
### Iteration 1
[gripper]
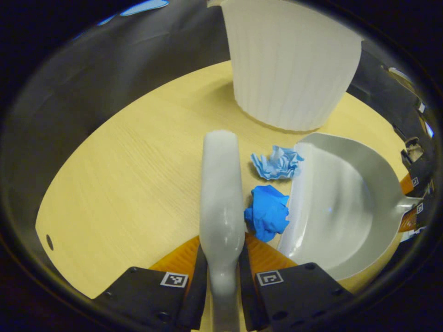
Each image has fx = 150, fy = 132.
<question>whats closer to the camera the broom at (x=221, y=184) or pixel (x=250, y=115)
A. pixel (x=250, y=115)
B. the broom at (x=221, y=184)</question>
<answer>B.</answer>
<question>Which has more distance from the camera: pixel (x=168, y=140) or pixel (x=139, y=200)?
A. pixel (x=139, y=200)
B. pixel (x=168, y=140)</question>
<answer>B.</answer>
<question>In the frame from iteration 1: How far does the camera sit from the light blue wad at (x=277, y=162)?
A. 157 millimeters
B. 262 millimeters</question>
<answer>A.</answer>
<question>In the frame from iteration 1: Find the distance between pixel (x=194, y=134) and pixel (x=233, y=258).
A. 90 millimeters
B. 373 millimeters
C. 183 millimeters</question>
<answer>C.</answer>

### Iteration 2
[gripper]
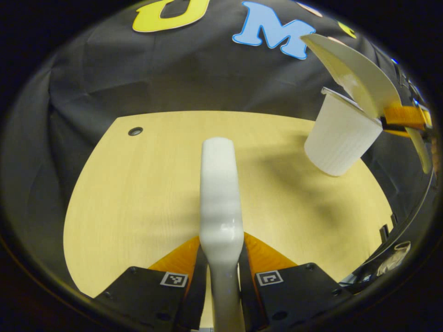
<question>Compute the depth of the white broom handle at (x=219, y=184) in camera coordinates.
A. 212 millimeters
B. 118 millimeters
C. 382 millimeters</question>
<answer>B.</answer>

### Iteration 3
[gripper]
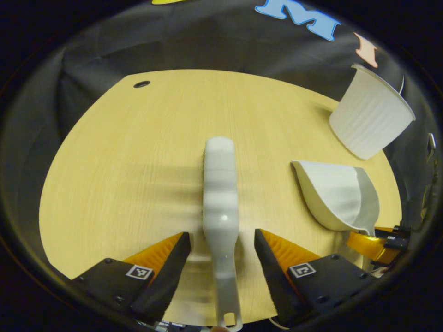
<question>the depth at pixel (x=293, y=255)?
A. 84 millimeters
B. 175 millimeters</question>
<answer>A.</answer>
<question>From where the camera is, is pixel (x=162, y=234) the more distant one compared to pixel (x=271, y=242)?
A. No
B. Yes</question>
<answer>B.</answer>
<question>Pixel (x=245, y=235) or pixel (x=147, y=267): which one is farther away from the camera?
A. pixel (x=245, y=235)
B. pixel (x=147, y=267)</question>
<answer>A.</answer>
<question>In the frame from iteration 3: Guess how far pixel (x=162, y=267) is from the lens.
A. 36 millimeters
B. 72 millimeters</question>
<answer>B.</answer>
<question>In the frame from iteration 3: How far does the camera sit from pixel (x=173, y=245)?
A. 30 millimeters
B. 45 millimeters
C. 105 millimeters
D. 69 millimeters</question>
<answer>C.</answer>
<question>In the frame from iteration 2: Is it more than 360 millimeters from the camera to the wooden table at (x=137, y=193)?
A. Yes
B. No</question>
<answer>B.</answer>
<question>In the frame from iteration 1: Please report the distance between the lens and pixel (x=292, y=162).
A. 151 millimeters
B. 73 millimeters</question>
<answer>A.</answer>
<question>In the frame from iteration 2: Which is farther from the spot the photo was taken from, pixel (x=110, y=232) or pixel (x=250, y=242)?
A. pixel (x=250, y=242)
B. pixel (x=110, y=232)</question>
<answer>B.</answer>
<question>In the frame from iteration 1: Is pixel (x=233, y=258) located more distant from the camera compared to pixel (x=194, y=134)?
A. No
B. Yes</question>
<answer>A.</answer>
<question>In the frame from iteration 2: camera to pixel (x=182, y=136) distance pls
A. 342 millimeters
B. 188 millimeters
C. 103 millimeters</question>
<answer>A.</answer>
